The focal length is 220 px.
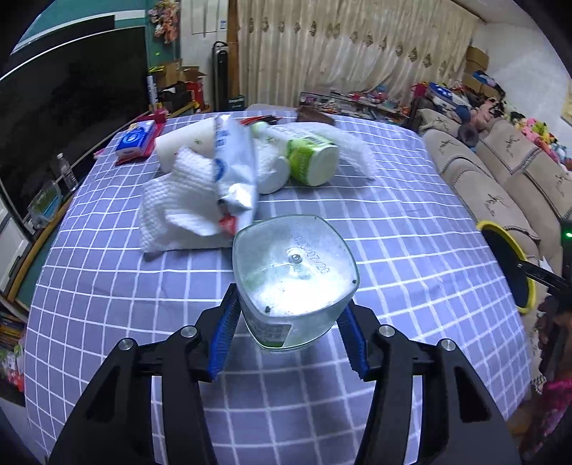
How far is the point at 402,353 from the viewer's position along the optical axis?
0.059m

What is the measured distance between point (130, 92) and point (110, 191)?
65.84 inches

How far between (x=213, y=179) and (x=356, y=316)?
0.136 m

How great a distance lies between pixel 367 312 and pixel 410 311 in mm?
109

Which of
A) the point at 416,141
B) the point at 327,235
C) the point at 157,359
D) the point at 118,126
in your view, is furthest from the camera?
the point at 118,126

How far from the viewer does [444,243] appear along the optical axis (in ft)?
0.712

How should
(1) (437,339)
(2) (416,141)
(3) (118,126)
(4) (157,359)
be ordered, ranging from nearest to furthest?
(4) (157,359), (1) (437,339), (2) (416,141), (3) (118,126)

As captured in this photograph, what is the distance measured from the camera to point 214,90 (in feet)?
6.149

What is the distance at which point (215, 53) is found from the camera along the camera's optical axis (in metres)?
1.511

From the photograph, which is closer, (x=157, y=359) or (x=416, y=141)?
(x=157, y=359)

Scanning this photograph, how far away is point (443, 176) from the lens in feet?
4.264

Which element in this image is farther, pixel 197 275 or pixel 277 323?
pixel 197 275

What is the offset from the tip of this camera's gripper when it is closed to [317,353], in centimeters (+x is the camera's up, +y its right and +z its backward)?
(-4.8, 2.4, -0.7)

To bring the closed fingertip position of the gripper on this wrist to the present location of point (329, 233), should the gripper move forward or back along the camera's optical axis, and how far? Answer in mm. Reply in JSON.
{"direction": "back", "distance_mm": 43}

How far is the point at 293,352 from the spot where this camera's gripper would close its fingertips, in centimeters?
4.7

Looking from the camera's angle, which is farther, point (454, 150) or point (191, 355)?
point (454, 150)

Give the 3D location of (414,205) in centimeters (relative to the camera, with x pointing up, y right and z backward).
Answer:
(4.0, 17.4, -25.5)

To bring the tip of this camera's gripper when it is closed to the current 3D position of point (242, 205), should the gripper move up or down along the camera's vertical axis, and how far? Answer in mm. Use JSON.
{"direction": "up", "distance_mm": 58}

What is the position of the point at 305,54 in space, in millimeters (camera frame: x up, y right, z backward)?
(2139, 256, -1944)

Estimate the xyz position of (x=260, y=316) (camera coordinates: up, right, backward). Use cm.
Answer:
(-2.7, -0.8, -7.0)

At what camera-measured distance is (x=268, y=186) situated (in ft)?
0.772

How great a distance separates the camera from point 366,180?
10.98 inches

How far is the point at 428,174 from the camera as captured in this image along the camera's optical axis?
0.325 metres

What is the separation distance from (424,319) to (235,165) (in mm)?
206

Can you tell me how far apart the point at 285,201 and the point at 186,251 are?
0.115m

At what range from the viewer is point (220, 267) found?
17.8cm

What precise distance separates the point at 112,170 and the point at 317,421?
41.3 cm
